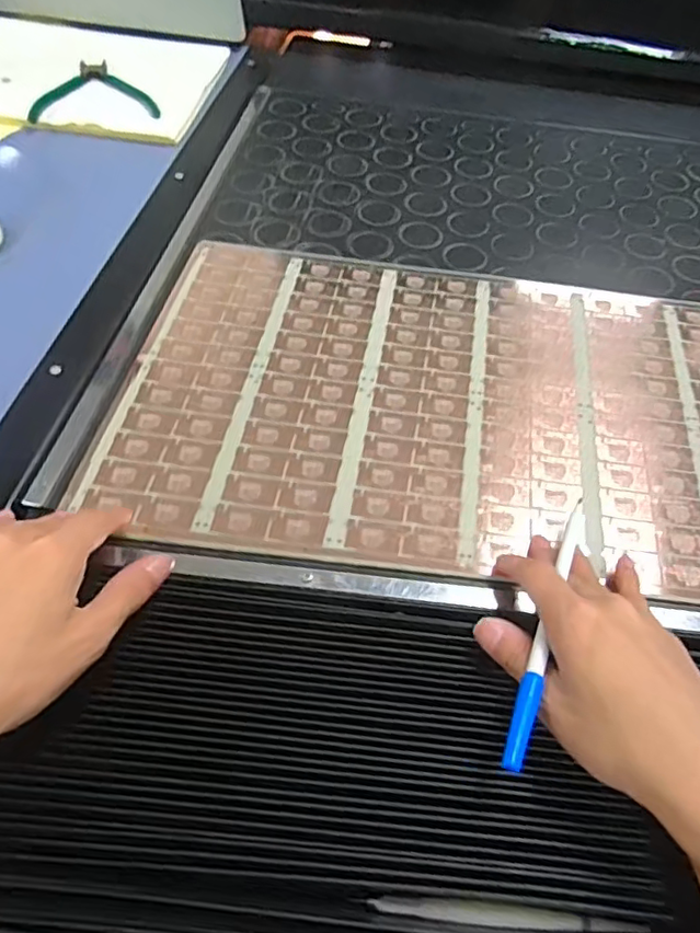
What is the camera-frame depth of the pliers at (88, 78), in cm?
70.6
